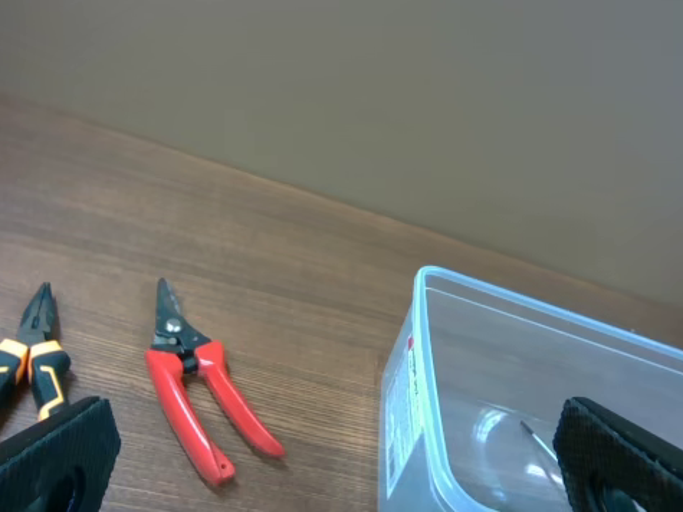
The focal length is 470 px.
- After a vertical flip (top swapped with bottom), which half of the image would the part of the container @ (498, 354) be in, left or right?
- right
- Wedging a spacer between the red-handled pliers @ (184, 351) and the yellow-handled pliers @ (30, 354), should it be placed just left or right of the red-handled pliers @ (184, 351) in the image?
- left
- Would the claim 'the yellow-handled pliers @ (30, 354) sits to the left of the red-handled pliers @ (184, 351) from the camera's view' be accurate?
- yes
